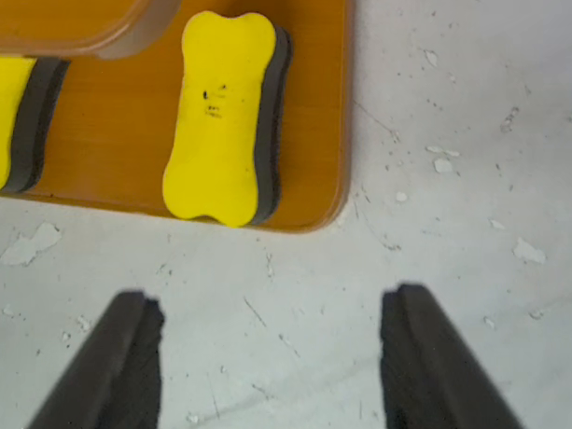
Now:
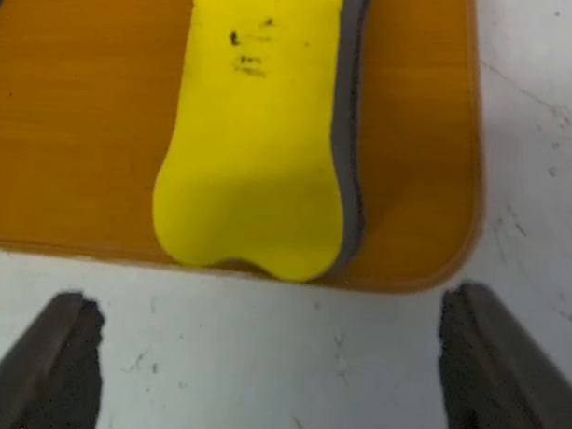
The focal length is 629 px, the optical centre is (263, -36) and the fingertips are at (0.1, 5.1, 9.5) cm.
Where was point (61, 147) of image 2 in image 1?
[113, 148]
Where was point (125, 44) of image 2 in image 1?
[147, 86]
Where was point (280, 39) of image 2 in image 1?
[229, 97]
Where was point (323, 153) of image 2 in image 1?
[249, 162]
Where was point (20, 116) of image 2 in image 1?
[89, 127]
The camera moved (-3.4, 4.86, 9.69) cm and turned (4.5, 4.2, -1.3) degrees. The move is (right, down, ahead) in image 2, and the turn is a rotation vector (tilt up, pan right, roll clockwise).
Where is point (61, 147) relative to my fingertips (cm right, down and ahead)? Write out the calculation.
In image 1: (113, 148)
Lens distortion: small, but non-square pixels can throw off triangulation
Depth by eye ≈ 15.8 cm
Right of the camera ≈ -5.1 cm
Down from the camera ≈ 4.3 cm
From the fingertips = (right, down, depth) − fingertips = (-5.1, 4.3, 15.8) − (0.1, 5.1, 9.5) = (-5.2, -0.8, 6.3) cm
Would the fingertips close on that exact spot? no
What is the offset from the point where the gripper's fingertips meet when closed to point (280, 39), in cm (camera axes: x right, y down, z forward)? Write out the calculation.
In image 1: (229, 97)
Lens distortion: small, but non-square pixels can throw off triangulation
Depth by eye ≈ 12.8 cm
Right of the camera = (x − centre x) × depth ÷ focal length = (280 − 263) × 12.8 ÷ 629 = 0.3 cm
Down from the camera = (y − centre y) × depth ÷ focal length = (39 − (-36)) × 12.8 ÷ 629 = 1.5 cm
From the fingertips = (right, down, depth) − fingertips = (0.3, 1.5, 12.8) − (0.1, 5.1, 9.5) = (0.2, -3.6, 3.3) cm
Would the fingertips close on that exact spot? no
